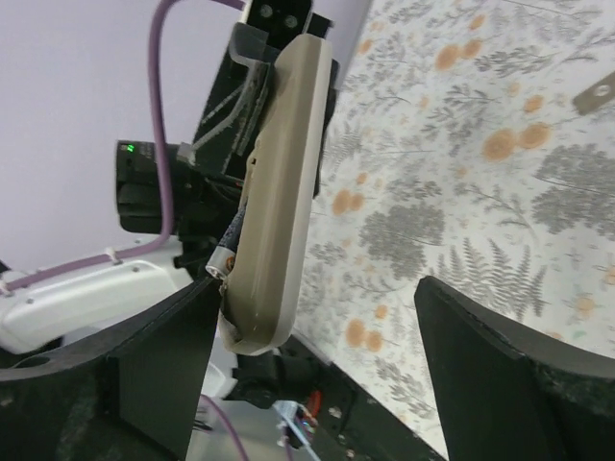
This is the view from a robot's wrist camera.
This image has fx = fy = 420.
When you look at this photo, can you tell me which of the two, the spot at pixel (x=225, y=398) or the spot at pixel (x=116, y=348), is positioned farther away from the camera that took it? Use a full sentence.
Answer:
Of the pair the spot at pixel (x=225, y=398) and the spot at pixel (x=116, y=348), the one farther out is the spot at pixel (x=225, y=398).
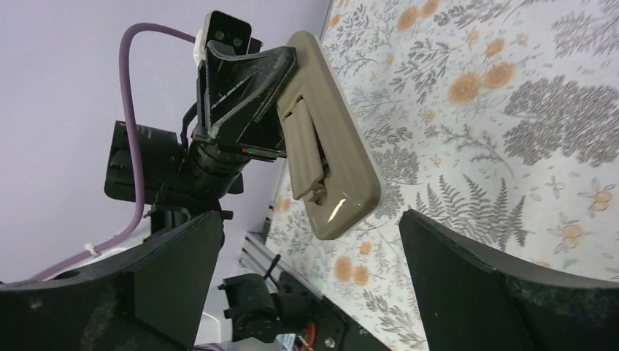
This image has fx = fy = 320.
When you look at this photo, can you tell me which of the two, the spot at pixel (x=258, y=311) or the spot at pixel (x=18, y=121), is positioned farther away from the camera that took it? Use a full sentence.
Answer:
Of the pair the spot at pixel (x=258, y=311) and the spot at pixel (x=18, y=121), the one farther out is the spot at pixel (x=18, y=121).
